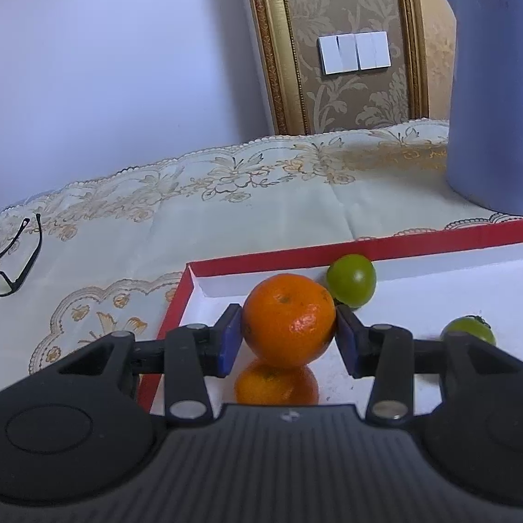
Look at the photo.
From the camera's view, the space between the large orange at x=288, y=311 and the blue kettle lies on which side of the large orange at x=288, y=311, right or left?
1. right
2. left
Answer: 1. right
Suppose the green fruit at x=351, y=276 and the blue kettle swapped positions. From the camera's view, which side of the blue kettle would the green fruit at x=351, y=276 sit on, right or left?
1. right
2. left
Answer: 1. right
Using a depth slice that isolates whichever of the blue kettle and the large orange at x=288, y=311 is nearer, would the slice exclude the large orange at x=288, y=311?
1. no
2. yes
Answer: 1. no
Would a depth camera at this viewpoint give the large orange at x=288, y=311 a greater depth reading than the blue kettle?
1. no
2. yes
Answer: 1. no
